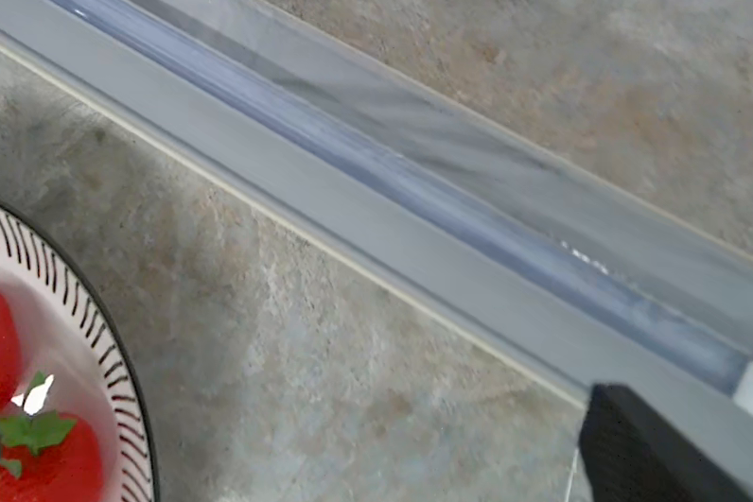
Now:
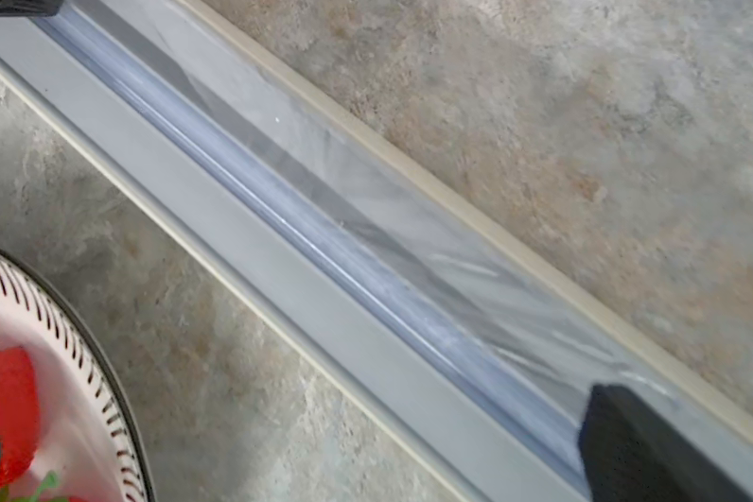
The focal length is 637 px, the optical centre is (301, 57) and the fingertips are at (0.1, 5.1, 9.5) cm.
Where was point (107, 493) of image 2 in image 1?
[95, 405]
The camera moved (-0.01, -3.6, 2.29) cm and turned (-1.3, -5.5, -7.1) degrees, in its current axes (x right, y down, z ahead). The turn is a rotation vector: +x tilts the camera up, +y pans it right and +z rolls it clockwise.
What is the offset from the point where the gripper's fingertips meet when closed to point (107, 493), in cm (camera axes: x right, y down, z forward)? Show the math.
In image 1: (95, 405)
Lens distortion: small
Without the rotation = (95, 405) rotated by (1.3, 5.5, 7.1) degrees = (124, 354)
Parallax in y = 354 - 493 = -139 px
Pixels from centre = 354 - 57 = 297 px
Depth = (focal length × move down - pixels from centre × move ahead) / parallax = (637 × (-3.6) - 297 × 2.29) / (-139) = (-2293.2 - 680.13) / (-139) = -2973.33 / (-139) = 21.4 cm
Right of the camera ≈ -6.5 cm
Down from the camera ≈ 13.7 cm
From the fingertips = (right, down, depth) - fingertips = (-6.5, 13.7, 21.4) - (0.1, 5.1, 9.5) = (-6.6, 8.6, 11.9) cm
Would the fingertips close on that exact spot? no
